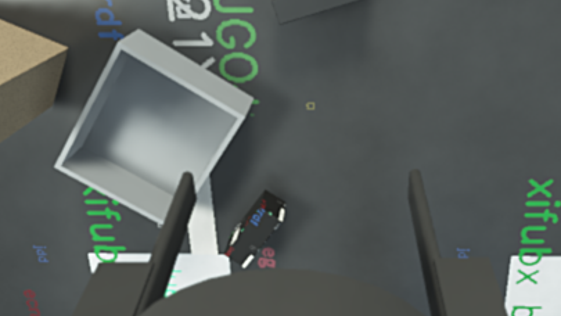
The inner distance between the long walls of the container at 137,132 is 8.7 centimeters.
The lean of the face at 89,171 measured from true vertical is 1°.
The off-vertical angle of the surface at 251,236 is 89°.
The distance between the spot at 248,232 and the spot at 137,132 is 11.2 centimeters.
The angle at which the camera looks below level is 63°.
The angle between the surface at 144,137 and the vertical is 90°.
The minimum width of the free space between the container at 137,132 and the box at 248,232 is 4.3 centimeters.
